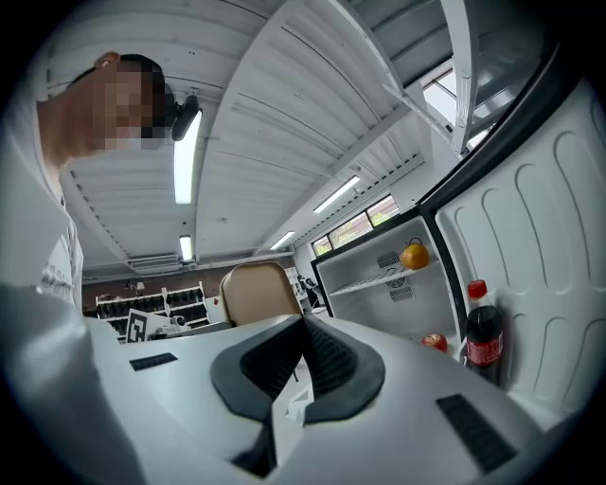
how far away is the spot at 181,321 from the camera in this shot
(Unit: meters) Number only.
2.47
What's the depth to the spot at 187,321, in meters? Number only.
2.61
Is the spot at 191,213 at a shallower depth than the container near 257,295? Reply YES or NO. Not visible? Then just say "None".
NO
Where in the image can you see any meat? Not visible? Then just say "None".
None
